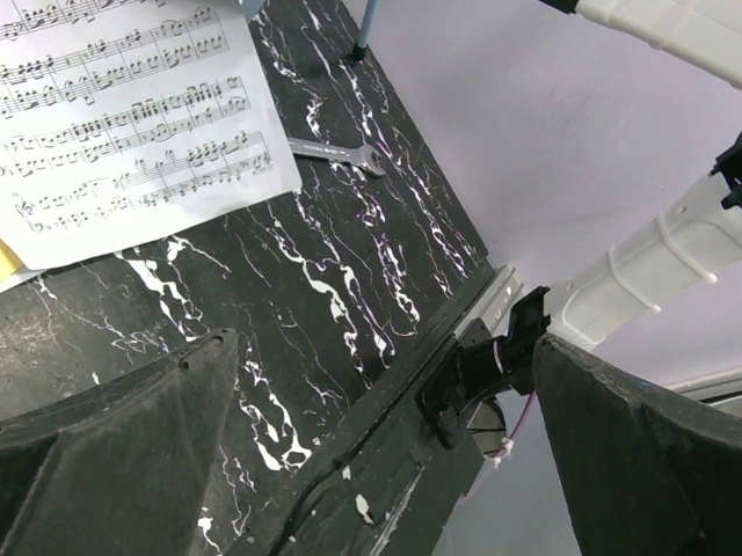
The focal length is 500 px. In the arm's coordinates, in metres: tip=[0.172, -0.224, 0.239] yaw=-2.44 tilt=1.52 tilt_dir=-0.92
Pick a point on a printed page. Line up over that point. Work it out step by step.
Printed page: at (91, 103)
Where the gripper would land: (81, 474)
Offset right in the image ≈ -0.082 m
Offset up in the image ≈ 0.222 m
Image right, in the arm's axes = (cos(yaw), sin(yaw)) = (cos(-2.44), sin(-2.44)) = (-0.764, -0.645)
Image up, in the arm's axes = (-sin(yaw), cos(yaw)) = (0.645, -0.764)
Move = offset right × image right + offset up × image up = -0.082 × (-0.764, -0.645) + 0.222 × (0.645, -0.764) = (0.206, -0.117) m
Goal = tip + move = (0.172, -0.224) + (0.206, -0.117) = (0.378, -0.341) m
Length of the move = √(0.206² + (-0.117)²) = 0.237 m
Lined up to begin with (within 0.02 m)? 0.237 ≥ 0.02, so no
